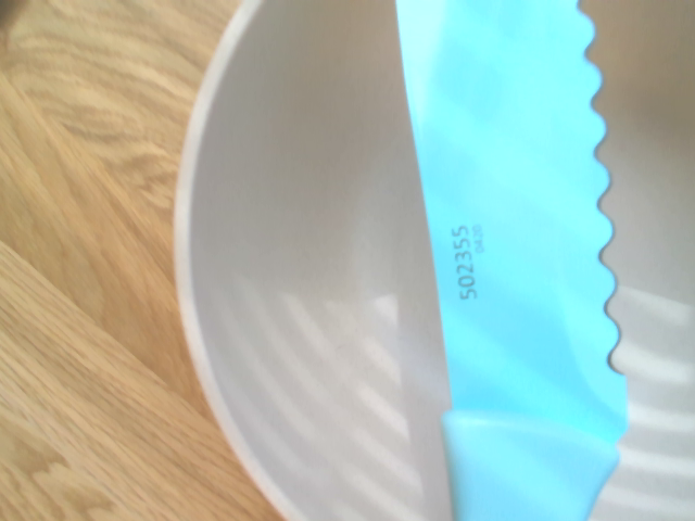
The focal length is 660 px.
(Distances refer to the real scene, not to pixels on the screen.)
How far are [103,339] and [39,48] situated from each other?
109mm

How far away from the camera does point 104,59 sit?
23.9cm

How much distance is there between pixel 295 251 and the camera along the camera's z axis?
19.6 cm

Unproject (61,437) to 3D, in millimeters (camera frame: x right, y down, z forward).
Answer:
(-108, 67, 252)

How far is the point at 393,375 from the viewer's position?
0.695 feet

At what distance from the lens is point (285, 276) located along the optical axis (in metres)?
0.192

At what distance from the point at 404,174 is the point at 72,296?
13.3 cm

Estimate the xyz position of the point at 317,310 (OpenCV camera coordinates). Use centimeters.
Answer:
(-0.9, 1.5, 20.3)

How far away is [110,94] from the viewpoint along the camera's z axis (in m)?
0.240

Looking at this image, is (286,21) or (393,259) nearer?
(286,21)

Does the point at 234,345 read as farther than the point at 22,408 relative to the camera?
No

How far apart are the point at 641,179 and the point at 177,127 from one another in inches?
6.26

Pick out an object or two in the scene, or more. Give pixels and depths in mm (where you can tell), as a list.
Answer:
- bowl [293,270]: 195 mm
- serrated blade [521,217]

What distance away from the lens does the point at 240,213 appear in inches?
6.63

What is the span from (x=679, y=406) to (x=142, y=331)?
0.186m

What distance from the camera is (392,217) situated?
21.5 cm

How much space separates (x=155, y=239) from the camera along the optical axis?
24.2 cm
